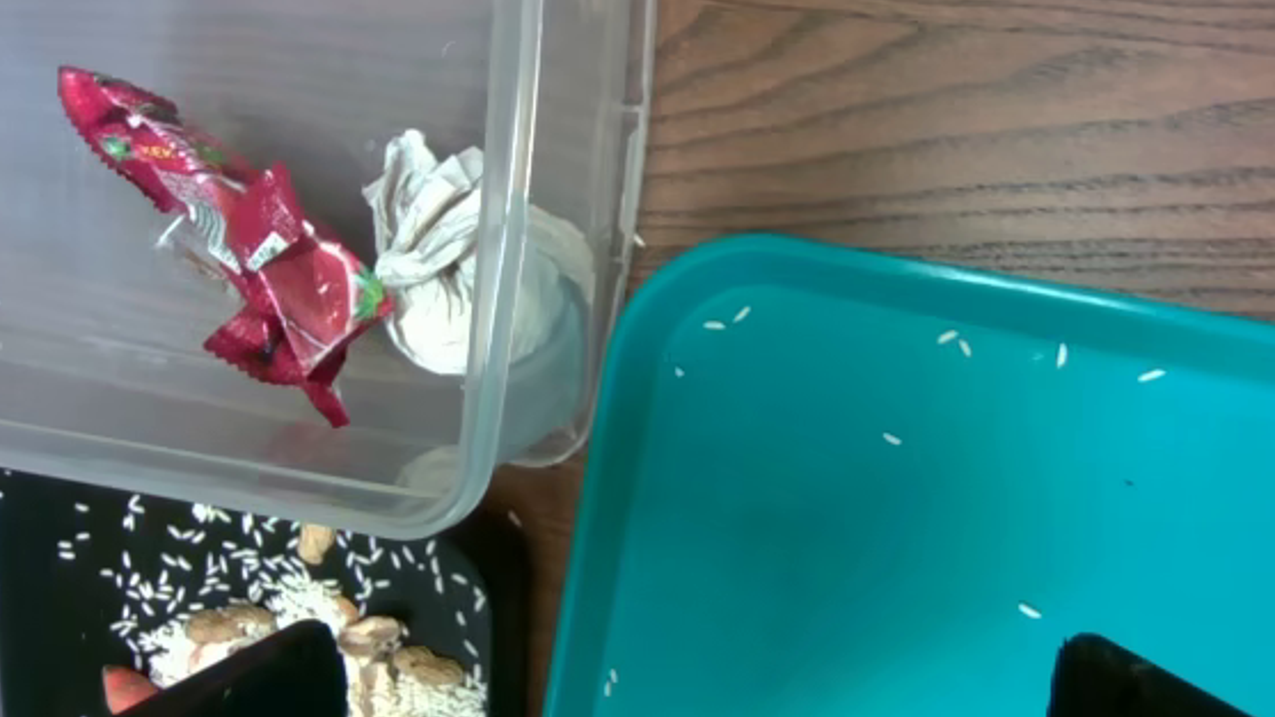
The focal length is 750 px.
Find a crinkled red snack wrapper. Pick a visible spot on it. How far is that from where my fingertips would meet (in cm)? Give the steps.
Where the fingertips would meet: pixel (692, 664), depth ≈ 9.5 cm
Crinkled red snack wrapper: pixel (314, 296), depth ≈ 20.8 cm
Ahead = object depth − fingertip depth = 20.8 − 9.5 = 11.3 cm
Right of the fingertips ≈ -10.7 cm
Down from the fingertips ≈ -6.3 cm
Distance = √(ahead² + right² + down²) = √(11.3² + (-10.7)² + (-6.3)²) = 16.8 cm
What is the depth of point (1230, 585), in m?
0.216
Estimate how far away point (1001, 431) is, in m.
0.223
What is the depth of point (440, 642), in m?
0.276
